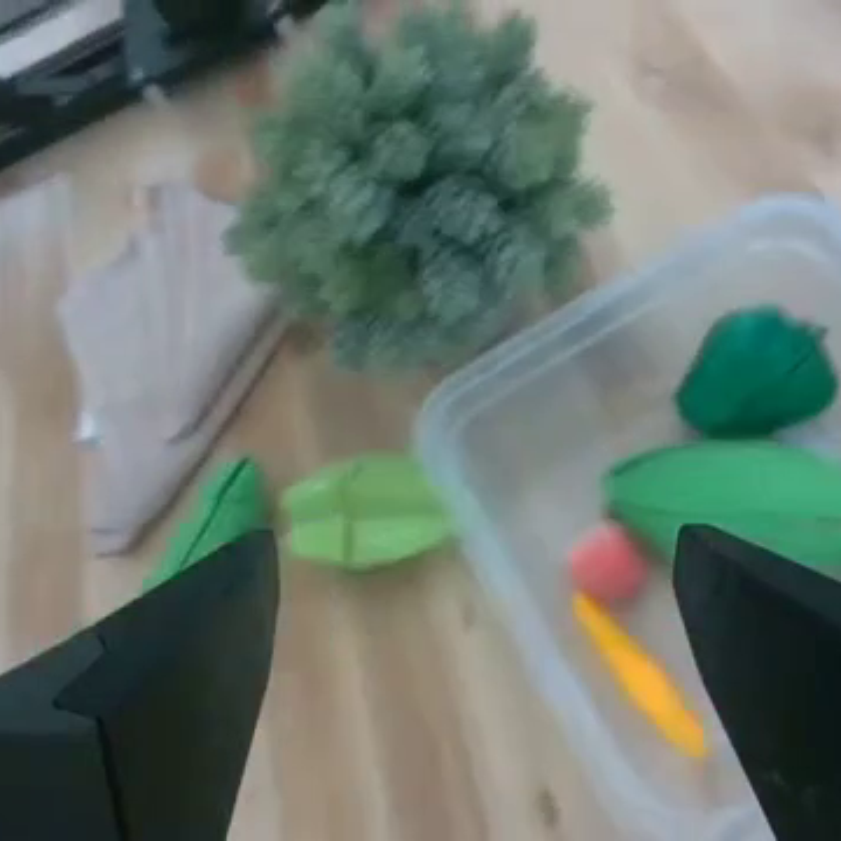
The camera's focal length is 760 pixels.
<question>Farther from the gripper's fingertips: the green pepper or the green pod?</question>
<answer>the green pepper</answer>
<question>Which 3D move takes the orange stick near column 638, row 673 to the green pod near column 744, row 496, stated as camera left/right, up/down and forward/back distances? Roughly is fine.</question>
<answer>right 3 cm, then up 6 cm, then back 1 cm</answer>
